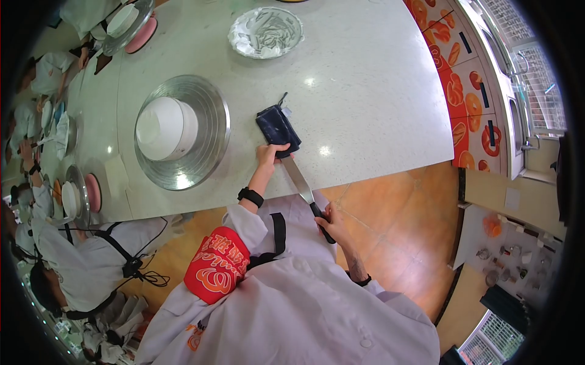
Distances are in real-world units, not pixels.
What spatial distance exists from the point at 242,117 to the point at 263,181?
0.735 ft

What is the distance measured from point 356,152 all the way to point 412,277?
1988 millimetres

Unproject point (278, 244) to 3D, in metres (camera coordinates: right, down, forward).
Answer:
(-0.019, 0.146, 0.397)

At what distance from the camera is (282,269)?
285 millimetres

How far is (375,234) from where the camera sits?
1.48 meters

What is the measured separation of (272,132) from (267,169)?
12.4 cm

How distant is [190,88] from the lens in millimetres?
382

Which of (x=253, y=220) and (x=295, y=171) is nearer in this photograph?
(x=253, y=220)

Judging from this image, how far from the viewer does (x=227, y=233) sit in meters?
0.33

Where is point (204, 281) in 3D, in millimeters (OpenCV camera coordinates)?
(-125, 155, 232)

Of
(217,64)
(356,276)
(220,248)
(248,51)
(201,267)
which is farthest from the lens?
(217,64)

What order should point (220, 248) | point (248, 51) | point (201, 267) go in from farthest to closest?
1. point (248, 51)
2. point (220, 248)
3. point (201, 267)

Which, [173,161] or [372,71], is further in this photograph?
[372,71]

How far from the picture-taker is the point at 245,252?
33.3cm

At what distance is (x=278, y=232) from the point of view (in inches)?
16.73

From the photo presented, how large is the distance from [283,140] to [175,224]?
88.5cm

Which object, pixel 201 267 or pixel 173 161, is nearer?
pixel 201 267

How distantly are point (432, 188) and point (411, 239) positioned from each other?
547 mm

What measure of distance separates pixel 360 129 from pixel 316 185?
0.747ft

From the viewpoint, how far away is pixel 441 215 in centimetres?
149.5

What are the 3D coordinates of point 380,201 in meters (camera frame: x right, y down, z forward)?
(0.786, 0.193, 1.433)

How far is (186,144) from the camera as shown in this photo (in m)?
0.37

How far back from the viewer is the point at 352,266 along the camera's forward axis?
399mm
